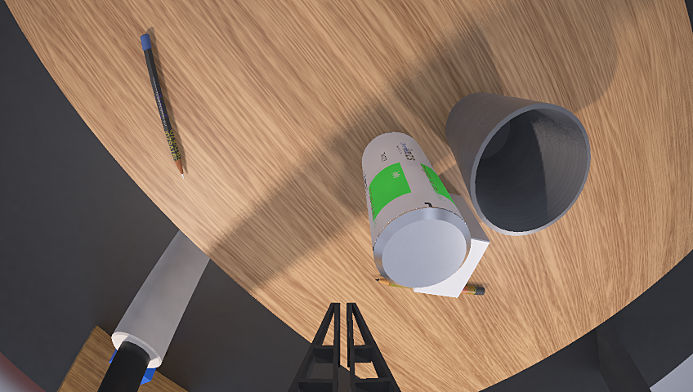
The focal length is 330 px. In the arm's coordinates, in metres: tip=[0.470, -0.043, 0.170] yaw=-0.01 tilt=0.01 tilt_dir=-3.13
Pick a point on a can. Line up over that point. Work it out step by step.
Can: pixel (411, 214)
Spot straight below the gripper: (343, 156)
Error right in the image ≈ 0.033 m
Error up in the image ≈ 0.020 m (measured in the arm's xy plane; from this camera angle, the point appears below the landing spot)
Image right, in the arm's axes = (cos(yaw), sin(yaw)) = (cos(-0.01), sin(-0.01)) = (1.000, -0.010)
Image up, in the arm's axes = (-sin(yaw), cos(yaw)) = (0.010, 1.000)
Move = error right * image right + error up * image up = 0.033 * (1.000, -0.010) + 0.020 * (0.010, 1.000) = (0.033, 0.020) m
Target = tip + move = (0.470, -0.043) + (0.033, 0.020) = (0.503, -0.023) m
Length of the move = sqrt(0.033^2 + 0.020^2) = 0.039 m
Lined up already (within 0.02 m)? 0.039 >= 0.02, so no
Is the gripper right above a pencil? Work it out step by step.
Pencil: pixel (160, 100)
Spot straight below the gripper: (343, 156)
Error right in the image ≈ -0.159 m
Error up in the image ≈ 0.059 m
Image right, in the arm's axes = (cos(yaw), sin(yaw)) = (cos(-0.01), sin(-0.01)) = (1.000, -0.010)
Image up, in the arm's axes = (-sin(yaw), cos(yaw)) = (0.010, 1.000)
Move = error right * image right + error up * image up = -0.159 * (1.000, -0.010) + 0.059 * (0.010, 1.000) = (-0.158, 0.061) m
Target = tip + move = (0.470, -0.043) + (-0.158, 0.061) = (0.312, 0.018) m
Length of the move = sqrt((-0.158)^2 + 0.061^2) = 0.169 m
Lined up (within 0.02 m)? 0.169 >= 0.02, so no
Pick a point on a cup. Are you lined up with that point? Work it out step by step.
Cup: pixel (518, 159)
Spot straight below the gripper: (343, 156)
Error right in the image ≈ 0.146 m
Error up in the image ≈ 0.011 m
Image right, in the arm's axes = (cos(yaw), sin(yaw)) = (cos(-0.01), sin(-0.01)) = (1.000, -0.010)
Image up, in the arm's axes = (-sin(yaw), cos(yaw)) = (0.010, 1.000)
Move = error right * image right + error up * image up = 0.146 * (1.000, -0.010) + 0.011 * (0.010, 1.000) = (0.146, 0.010) m
Target = tip + move = (0.470, -0.043) + (0.146, 0.010) = (0.616, -0.033) m
Length of the move = sqrt(0.146^2 + 0.010^2) = 0.146 m
Lined up (within 0.02 m)? 0.146 >= 0.02, so no
